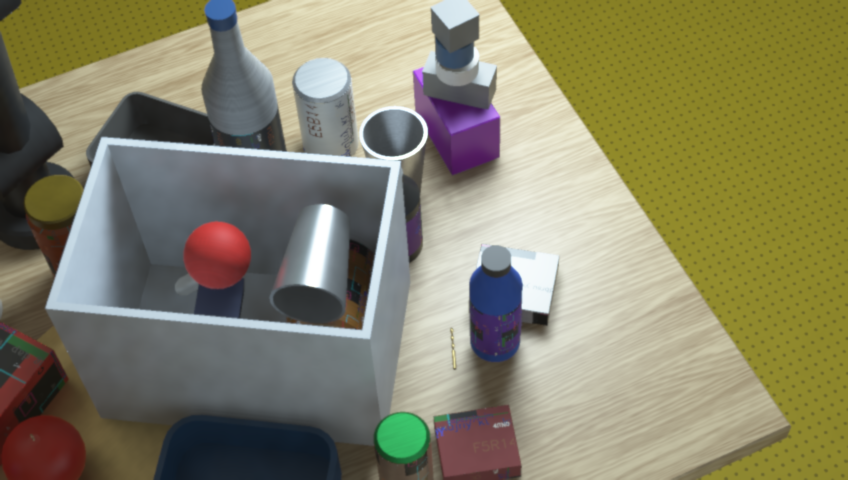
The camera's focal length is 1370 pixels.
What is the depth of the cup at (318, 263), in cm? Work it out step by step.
Real size ≈ 6.2 cm
Edges: (282, 262), (347, 265)
Size in the image = √((347 - 282)² + (265 - 262)²) = 65 px
Distance = focal length · real size / size in the image = 1370 · 6.2 / 65 = 130.7 cm
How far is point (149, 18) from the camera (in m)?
3.02
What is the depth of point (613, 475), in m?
1.38
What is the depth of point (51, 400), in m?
1.45
